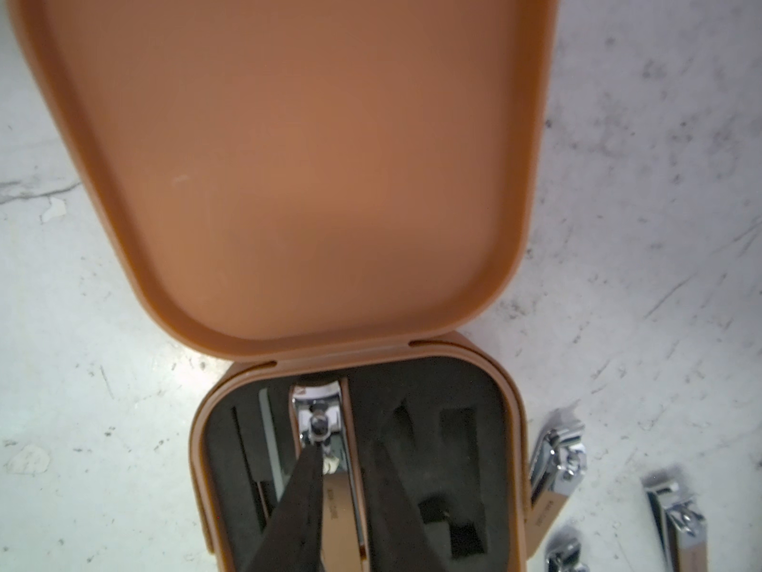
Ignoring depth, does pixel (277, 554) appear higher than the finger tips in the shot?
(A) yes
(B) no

(B) no

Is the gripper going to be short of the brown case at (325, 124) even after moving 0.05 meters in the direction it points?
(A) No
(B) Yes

(A) No

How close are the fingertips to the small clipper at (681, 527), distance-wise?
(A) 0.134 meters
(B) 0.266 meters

(A) 0.134 meters

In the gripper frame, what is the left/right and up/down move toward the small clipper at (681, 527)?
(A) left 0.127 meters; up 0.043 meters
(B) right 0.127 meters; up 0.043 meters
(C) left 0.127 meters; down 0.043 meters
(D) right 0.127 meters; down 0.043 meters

(D) right 0.127 meters; down 0.043 meters

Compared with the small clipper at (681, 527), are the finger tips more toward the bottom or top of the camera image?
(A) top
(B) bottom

(A) top

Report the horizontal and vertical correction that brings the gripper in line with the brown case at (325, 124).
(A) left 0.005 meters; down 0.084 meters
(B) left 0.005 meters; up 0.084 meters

(B) left 0.005 meters; up 0.084 meters

